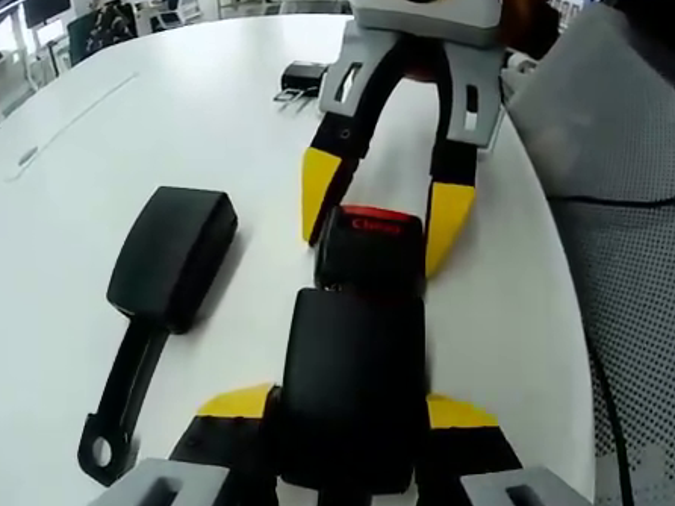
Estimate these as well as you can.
depth reading for the surface at (333, 49): 0.419 m
the surface at (205, 426) distance from the surface at (463, 31): 0.193 m
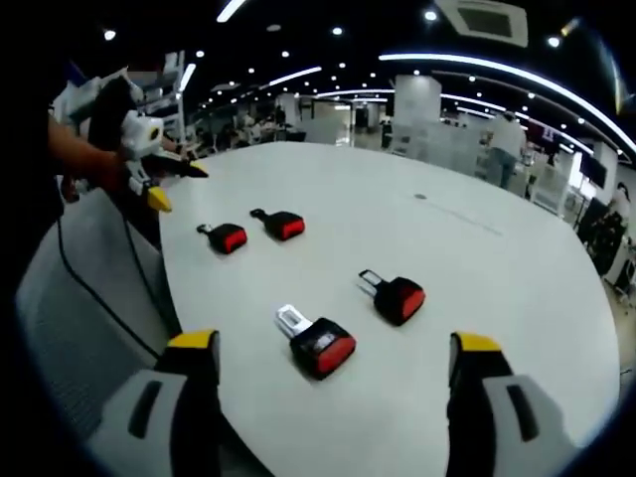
depth reading for the surface at (339, 340): 0.175 m
the surface at (368, 251) distance from the surface at (395, 258): 0.045 m
